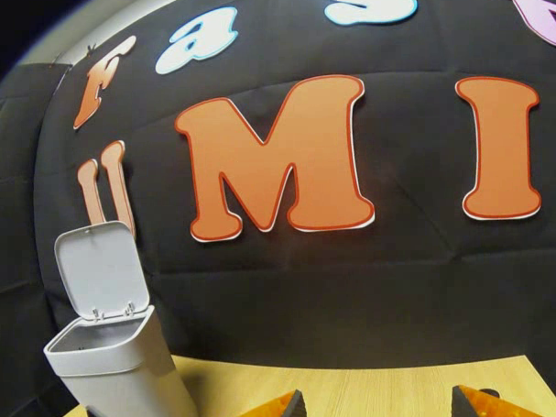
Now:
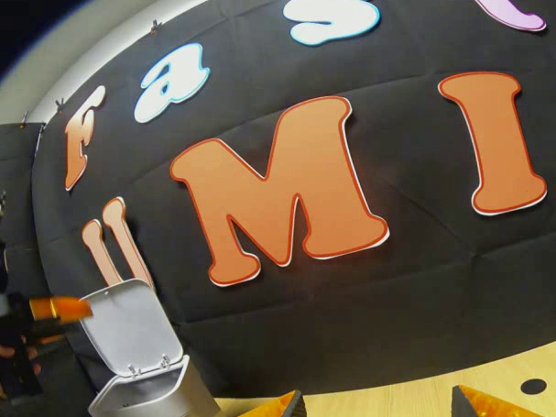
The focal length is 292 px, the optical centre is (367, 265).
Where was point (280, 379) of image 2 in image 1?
[241, 347]
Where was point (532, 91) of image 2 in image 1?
[550, 106]
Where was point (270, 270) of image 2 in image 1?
[251, 234]
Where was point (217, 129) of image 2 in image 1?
[230, 90]
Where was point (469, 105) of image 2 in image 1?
[482, 109]
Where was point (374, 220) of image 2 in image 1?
[362, 202]
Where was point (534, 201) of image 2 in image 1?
[525, 214]
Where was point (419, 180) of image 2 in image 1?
[415, 171]
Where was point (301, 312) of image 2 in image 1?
[272, 282]
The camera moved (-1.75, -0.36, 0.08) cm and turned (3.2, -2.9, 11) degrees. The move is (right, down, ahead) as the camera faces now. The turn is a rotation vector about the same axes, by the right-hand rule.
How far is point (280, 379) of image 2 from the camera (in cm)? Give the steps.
Same point in image 1: (241, 347)
Lens distortion: too large to triangulate
Estimated depth ≈ 62.3 cm
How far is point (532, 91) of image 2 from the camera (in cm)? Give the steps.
Same point in image 1: (550, 106)
Lens distortion: too large to triangulate
Estimated depth ≈ 42.4 cm
